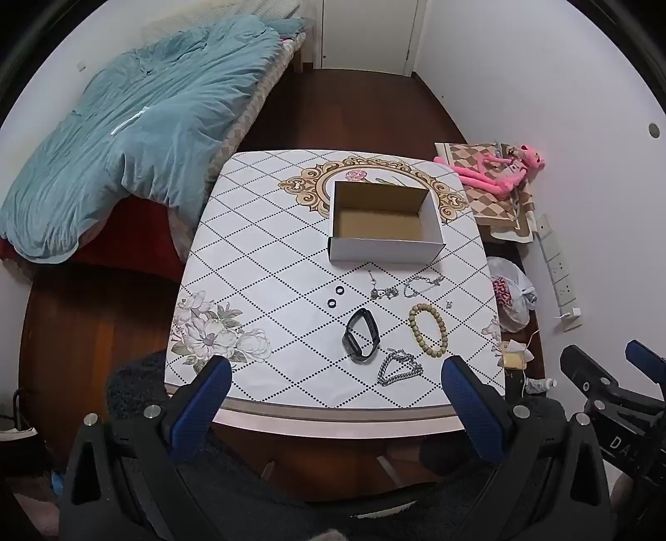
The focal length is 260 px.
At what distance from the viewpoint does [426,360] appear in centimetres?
36.4

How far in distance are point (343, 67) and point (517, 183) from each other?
2050mm

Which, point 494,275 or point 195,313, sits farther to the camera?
point 494,275

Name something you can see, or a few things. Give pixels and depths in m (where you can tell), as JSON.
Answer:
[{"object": "teal duvet", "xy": [137, 129]}, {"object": "wooden bead bracelet", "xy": [428, 329]}, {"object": "open cardboard box", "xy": [385, 223], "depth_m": 0.461}, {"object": "heavy silver chain", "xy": [398, 368]}, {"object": "black watch band", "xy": [360, 339]}, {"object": "patterned table", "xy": [267, 258], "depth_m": 0.423}]

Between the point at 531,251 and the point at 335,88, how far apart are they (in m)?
1.759

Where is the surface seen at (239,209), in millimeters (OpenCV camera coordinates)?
(-188, -143, 465)

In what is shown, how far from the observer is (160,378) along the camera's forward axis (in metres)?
0.323

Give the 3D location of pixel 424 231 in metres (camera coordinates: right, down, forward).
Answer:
(0.165, -0.094, 0.445)

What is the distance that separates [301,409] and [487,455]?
1.015 feet

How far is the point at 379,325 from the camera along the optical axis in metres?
0.384

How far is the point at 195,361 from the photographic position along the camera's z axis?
1.125 feet

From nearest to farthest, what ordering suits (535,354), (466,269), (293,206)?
1. (466,269)
2. (293,206)
3. (535,354)

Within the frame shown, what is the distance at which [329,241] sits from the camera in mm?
375

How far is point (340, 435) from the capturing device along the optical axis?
31.5 cm

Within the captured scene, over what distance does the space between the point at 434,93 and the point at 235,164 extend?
188.2cm

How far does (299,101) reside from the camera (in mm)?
1448

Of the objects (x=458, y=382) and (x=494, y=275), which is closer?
(x=458, y=382)

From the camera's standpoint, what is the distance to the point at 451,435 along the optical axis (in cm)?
45.2
